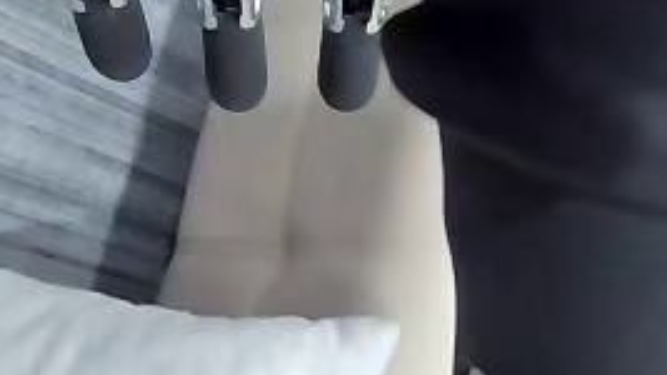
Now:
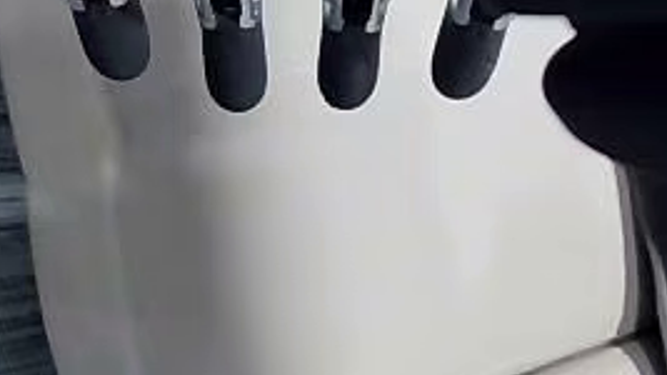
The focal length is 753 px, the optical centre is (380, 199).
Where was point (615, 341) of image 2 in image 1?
out of view
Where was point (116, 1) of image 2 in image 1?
on the gripper
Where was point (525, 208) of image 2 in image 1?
out of view
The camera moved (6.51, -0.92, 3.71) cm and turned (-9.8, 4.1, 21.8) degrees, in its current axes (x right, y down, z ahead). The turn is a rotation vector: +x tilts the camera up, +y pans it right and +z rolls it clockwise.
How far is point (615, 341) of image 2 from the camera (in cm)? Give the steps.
Same point in image 1: out of view, so can't triangulate
Depth by eye: about 48.3 cm
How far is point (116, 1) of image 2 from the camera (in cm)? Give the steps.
Same point in image 1: it moves with the camera, so can't triangulate
Depth by eye: about 14.7 cm
